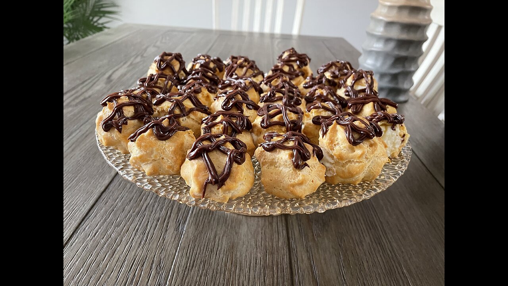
The stack of pastries seen at (x=253, y=124) — real length?
33.9 cm.
How wide is the golden brown pastry seen at (x=218, y=168) where the fingers would close on it?
6.4 cm.
How big is the glass serving platter seen at (x=258, y=190) along its longest side?
26.6 cm.
please estimate depth for the glass serving platter seen at (x=258, y=190)
34.9 cm.
